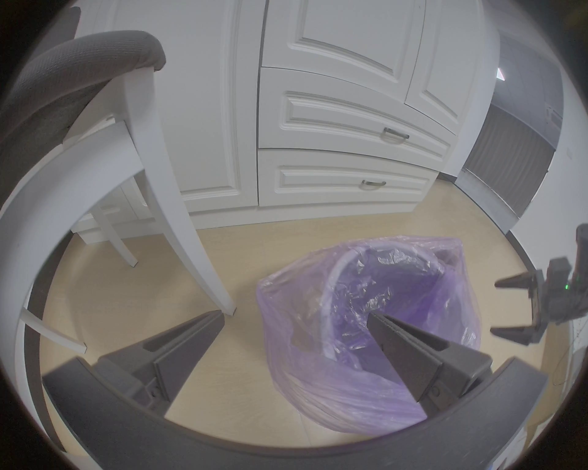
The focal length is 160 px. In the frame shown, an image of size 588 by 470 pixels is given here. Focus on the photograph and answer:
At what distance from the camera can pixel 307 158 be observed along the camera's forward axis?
0.401 m

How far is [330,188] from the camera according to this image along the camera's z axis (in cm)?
49.9

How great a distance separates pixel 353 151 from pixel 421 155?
1.026 ft

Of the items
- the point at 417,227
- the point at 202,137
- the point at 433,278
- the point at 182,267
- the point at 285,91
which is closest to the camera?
the point at 433,278

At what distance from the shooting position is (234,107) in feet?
0.873

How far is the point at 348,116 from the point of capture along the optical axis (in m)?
0.326

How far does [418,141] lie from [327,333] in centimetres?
63.5

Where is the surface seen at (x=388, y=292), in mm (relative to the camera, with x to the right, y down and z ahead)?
(160, 94, 232)

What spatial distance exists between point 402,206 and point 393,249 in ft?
2.057

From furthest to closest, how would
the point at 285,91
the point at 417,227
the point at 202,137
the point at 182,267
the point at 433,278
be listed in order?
the point at 417,227 → the point at 182,267 → the point at 202,137 → the point at 285,91 → the point at 433,278

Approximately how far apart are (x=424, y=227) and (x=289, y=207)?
0.692 m

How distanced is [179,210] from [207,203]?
0.332 metres

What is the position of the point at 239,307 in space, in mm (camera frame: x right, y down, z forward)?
(-128, 174, 350)

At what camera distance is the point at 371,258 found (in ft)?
0.689

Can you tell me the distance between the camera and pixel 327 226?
57.7cm

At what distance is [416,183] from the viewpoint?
1.861 ft

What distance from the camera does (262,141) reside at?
337 mm

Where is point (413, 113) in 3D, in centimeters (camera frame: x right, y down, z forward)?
(36.2, -36.7, 32.9)

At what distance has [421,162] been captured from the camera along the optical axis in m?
0.476

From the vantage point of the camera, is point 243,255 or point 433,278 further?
point 243,255

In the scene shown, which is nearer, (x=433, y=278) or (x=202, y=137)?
(x=433, y=278)

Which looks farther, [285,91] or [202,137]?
[202,137]

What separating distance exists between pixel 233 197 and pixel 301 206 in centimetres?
22.5
